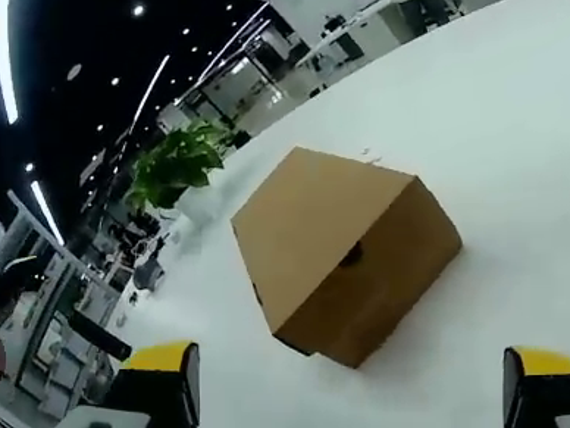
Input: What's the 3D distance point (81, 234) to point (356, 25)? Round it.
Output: 258 in.
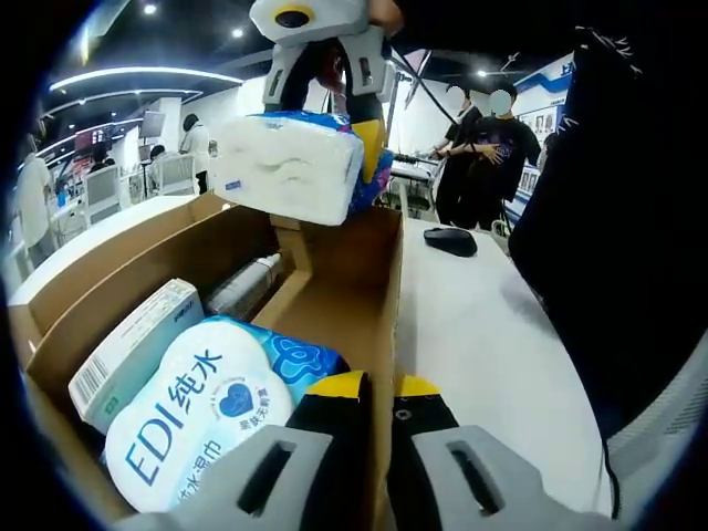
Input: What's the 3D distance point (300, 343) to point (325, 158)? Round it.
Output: 4 in.
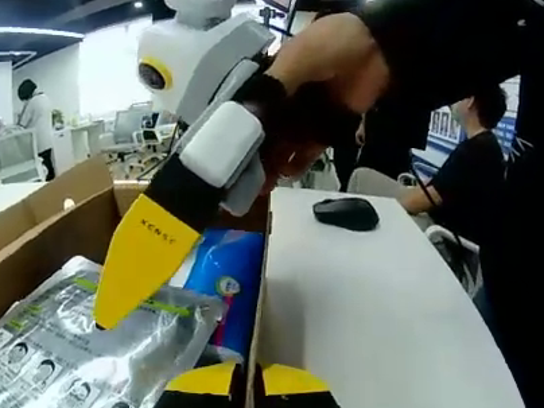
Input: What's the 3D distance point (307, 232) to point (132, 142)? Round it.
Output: 154 in.
